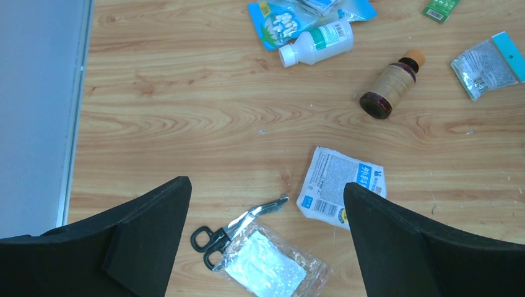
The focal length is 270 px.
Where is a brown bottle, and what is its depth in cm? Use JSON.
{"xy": [379, 100], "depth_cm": 34.2}
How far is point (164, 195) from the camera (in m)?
0.11
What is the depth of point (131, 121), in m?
0.41
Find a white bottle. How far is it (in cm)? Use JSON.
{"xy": [321, 43], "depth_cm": 36.1}
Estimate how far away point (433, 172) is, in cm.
36.4
